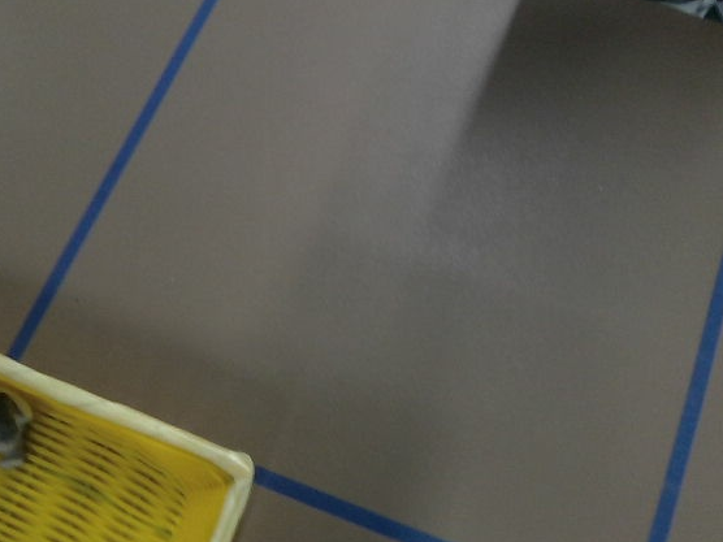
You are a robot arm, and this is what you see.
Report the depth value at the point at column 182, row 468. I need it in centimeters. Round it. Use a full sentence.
The distance from the camera to the point at column 182, row 468 is 32cm.

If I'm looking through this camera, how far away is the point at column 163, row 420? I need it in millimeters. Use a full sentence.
Relative to the camera, the point at column 163, row 420 sits at a depth of 367mm.

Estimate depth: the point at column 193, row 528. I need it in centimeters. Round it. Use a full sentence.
The z-distance from the camera to the point at column 193, row 528 is 31cm.

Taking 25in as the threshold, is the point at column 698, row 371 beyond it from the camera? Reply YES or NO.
NO

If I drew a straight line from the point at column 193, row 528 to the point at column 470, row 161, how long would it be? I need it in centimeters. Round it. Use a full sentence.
Measured in 3D, the distance from the point at column 193, row 528 to the point at column 470, row 161 is 28cm.

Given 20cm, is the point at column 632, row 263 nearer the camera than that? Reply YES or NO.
NO

